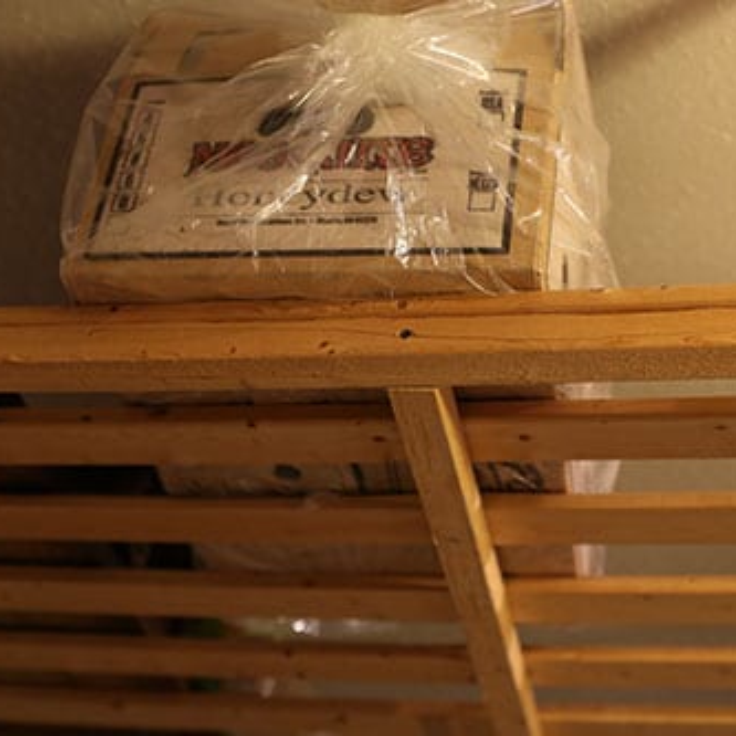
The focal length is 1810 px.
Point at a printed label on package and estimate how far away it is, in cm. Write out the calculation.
Location: (312, 200)
Edges: (104, 191), (516, 173)
Apparent span = √((516 - 104)² + (191 - 173)²) = 412 px
Physical span ≈ 32.0 cm
Depth = focal length × physical span / apparent span = 1810 × 32.0 / 412 = 140.6 cm
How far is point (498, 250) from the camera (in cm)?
135.9
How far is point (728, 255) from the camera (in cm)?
181.2
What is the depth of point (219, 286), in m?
1.384
